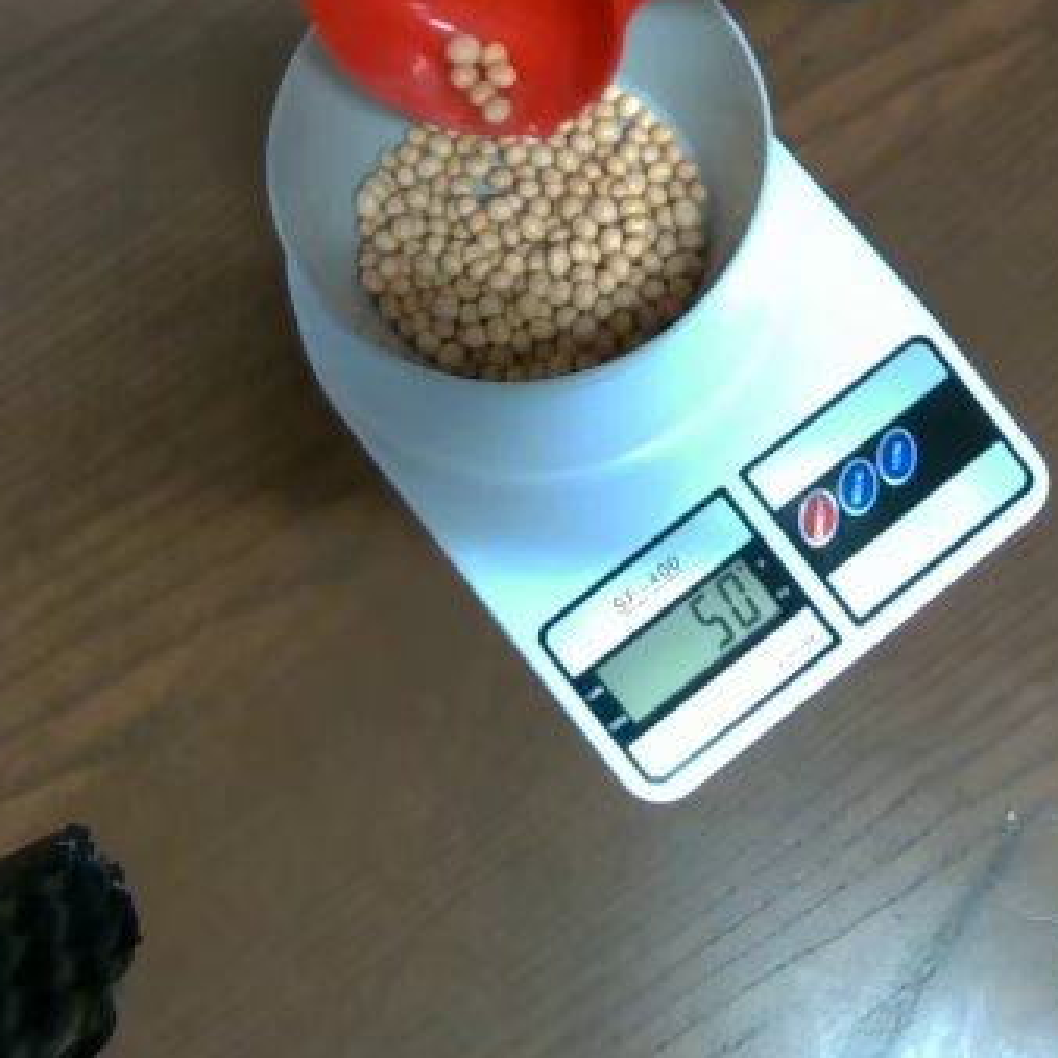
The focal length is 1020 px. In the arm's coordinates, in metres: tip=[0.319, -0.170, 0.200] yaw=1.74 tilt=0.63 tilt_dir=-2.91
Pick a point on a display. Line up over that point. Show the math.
Display: pixel (730, 608)
Where the gripper would land: (631, 790)
Error right in the image: about 0.028 m
Error up in the image: about 0.050 m
Image right, in the arm's axes = (cos(yaw), sin(yaw)) = (cos(1.74), sin(1.74)) = (-0.168, 0.986)
Image up, in the arm's axes = (-sin(yaw), cos(yaw)) = (-0.986, -0.168)
Move = error right * image right + error up * image up = 0.028 * (-0.168, 0.986) + 0.050 * (-0.986, -0.168) = (-0.054, 0.019) m
Target = tip + move = (0.319, -0.170) + (-0.054, 0.019) = (0.265, -0.151) m
Length of the move = sqrt((-0.054)^2 + 0.019^2) = 0.057 m
Lined up already (within 0.02 m)? 0.057 >= 0.02, so no
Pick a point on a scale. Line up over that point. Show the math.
Scale: pixel (702, 505)
Where the gripper would land: (631, 790)
Error right in the image: about 0.020 m
Error up in the image: about 0.079 m
Image right, in the arm's axes = (cos(yaw), sin(yaw)) = (cos(1.74), sin(1.74)) = (-0.168, 0.986)
Image up, in the arm's axes = (-sin(yaw), cos(yaw)) = (-0.986, -0.168)
Move = error right * image right + error up * image up = 0.020 * (-0.168, 0.986) + 0.079 * (-0.986, -0.168) = (-0.081, 0.006) m
Target = tip + move = (0.319, -0.170) + (-0.081, 0.006) = (0.238, -0.164) m
Length of the move = sqrt((-0.081)^2 + 0.006^2) = 0.081 m
Lined up already (within 0.02 m)? 0.081 >= 0.02, so no
